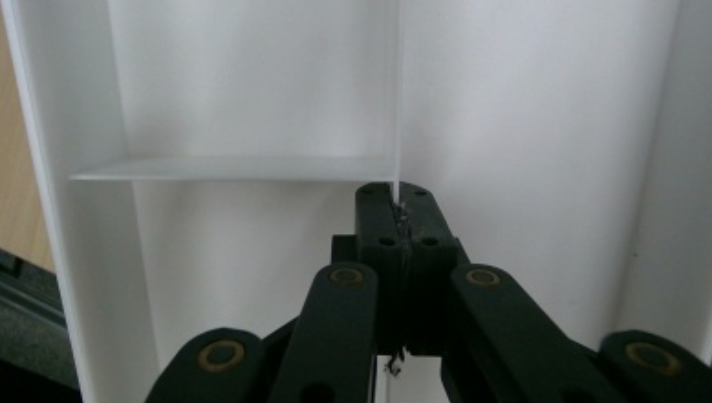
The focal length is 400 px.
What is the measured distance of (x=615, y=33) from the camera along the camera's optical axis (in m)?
0.164

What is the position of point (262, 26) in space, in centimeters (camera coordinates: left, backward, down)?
(3.9, -16.7, -7.4)

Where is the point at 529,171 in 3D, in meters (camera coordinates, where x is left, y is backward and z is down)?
(-0.077, -0.176, -0.013)

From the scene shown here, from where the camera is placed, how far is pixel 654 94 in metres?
0.168

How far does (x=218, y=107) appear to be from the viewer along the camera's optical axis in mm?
174

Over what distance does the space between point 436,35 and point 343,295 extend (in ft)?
0.435

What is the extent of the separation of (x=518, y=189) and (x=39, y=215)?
32.9 cm

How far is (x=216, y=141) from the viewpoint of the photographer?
177 mm

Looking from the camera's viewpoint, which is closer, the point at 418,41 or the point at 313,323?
the point at 313,323

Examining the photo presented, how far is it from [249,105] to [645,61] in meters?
0.170

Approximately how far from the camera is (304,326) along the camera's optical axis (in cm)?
6.3

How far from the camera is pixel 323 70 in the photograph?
16.9cm

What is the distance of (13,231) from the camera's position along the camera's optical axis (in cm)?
29.8

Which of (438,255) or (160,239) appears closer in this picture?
(438,255)

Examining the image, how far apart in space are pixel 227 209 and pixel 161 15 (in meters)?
0.088

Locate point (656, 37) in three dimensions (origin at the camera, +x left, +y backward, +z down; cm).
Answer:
(-12.5, -16.3, -6.9)

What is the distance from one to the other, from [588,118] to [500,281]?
0.129m

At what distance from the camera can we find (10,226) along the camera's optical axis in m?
0.297

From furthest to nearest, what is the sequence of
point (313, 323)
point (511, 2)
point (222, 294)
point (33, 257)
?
point (33, 257), point (222, 294), point (511, 2), point (313, 323)

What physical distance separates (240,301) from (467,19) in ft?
0.534

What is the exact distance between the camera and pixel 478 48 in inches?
6.53

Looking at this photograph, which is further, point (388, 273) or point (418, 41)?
point (418, 41)

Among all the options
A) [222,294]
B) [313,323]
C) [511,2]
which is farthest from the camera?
[222,294]
